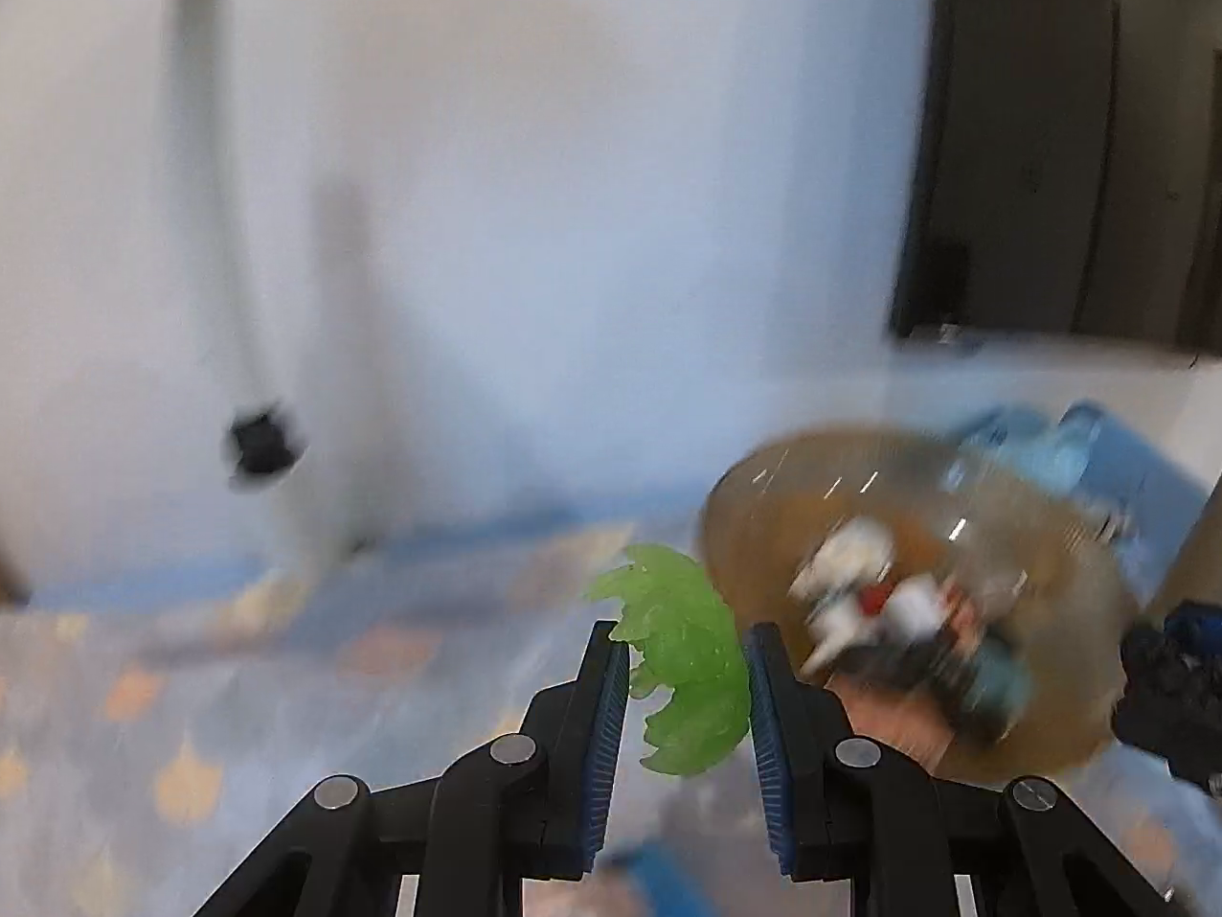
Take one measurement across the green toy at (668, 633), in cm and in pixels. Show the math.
True span ≈ 5.1 cm
Endpoints: (639, 545), (712, 765)
Apparent span = √((712 - 639)² + (765 - 545)²) = 232 px
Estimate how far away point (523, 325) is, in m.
0.331
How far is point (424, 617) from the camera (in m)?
0.294
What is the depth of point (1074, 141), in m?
0.259
